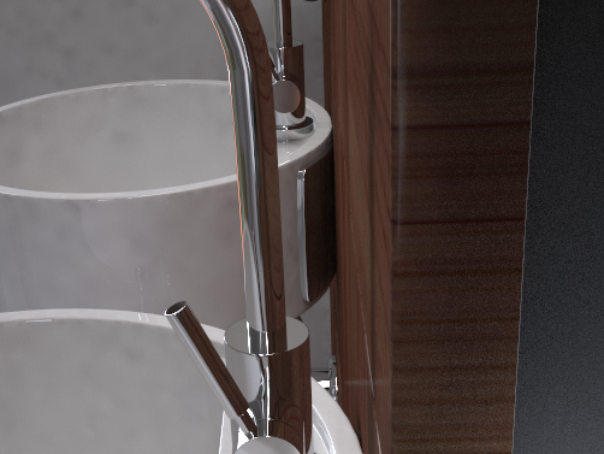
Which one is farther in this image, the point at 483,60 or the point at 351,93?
the point at 351,93

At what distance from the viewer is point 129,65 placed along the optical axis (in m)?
1.58

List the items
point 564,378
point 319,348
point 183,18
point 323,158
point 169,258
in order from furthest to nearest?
point 319,348
point 183,18
point 323,158
point 169,258
point 564,378

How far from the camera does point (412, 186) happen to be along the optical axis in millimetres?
316

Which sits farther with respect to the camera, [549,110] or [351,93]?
[351,93]

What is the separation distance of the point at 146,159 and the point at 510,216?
1.06 m

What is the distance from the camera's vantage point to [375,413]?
1.46ft

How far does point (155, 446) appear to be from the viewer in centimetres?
75

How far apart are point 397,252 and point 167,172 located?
1052mm

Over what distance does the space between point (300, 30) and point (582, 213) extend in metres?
1.28

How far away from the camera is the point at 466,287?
1.08 ft

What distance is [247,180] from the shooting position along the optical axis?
48 cm

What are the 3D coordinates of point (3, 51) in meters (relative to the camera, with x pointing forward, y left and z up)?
(1.57, 0.44, 0.26)

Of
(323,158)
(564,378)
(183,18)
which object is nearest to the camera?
(564,378)

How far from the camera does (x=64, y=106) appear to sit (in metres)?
1.29

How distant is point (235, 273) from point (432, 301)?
68 centimetres

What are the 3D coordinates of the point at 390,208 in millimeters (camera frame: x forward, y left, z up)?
(322, -26, 5)

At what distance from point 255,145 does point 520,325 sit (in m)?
0.17

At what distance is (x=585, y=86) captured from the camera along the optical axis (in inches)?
12.2

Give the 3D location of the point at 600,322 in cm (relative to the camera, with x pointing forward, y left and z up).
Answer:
(34, -9, -3)

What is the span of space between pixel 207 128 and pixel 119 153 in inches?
4.6

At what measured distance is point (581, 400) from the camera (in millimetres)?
349

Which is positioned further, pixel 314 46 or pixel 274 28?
pixel 314 46
